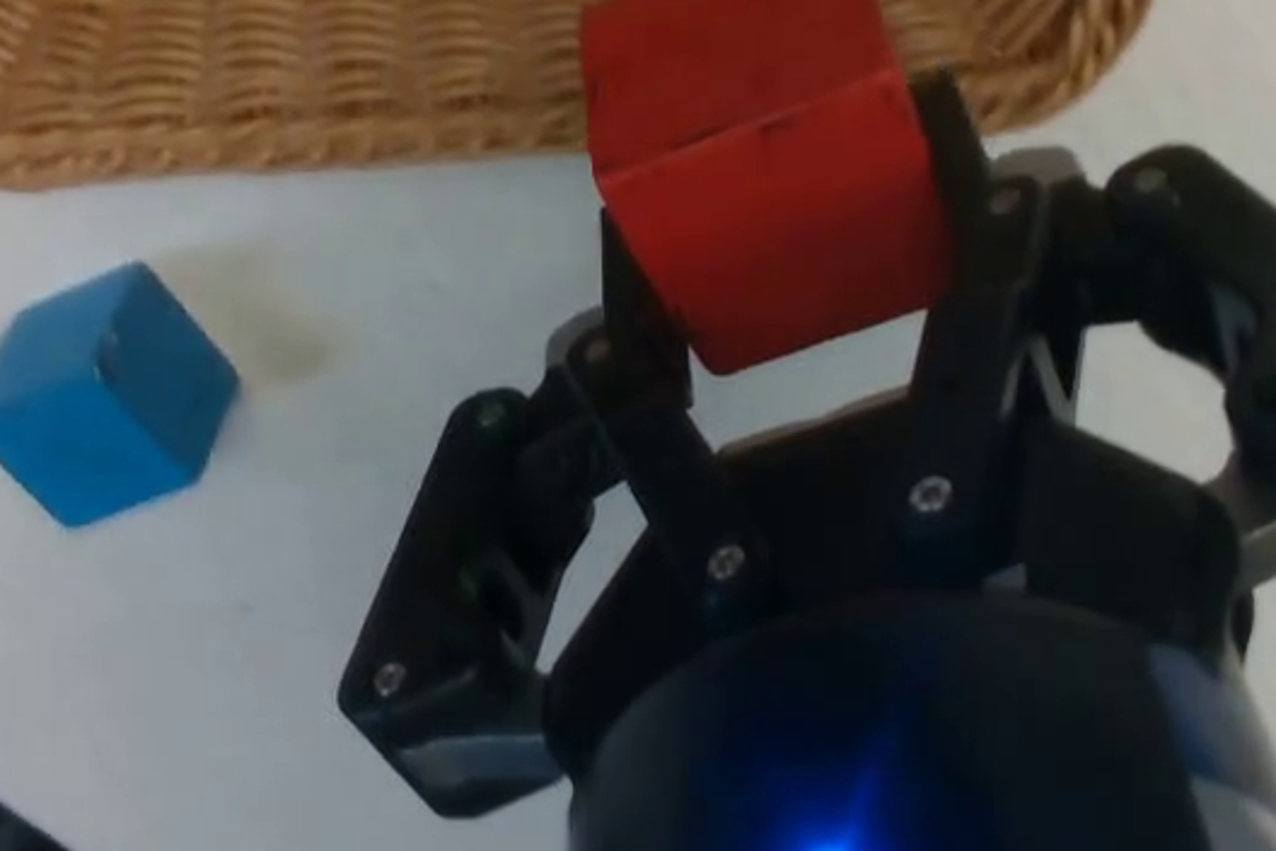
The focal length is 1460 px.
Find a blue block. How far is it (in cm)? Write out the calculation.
Position in the image: (100, 400)
Opposite edges: (22, 483), (188, 317)
Span in the image = √((188 − 22)² + (483 − 317)²) = 235 px
Actual span ≈ 6.7 cm
Depth = focal length × actual span ÷ span in the image = 1460 × 6.7 ÷ 235 = 41.6 cm
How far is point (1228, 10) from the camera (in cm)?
36.9
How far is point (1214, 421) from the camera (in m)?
0.46
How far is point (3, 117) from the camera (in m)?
0.34
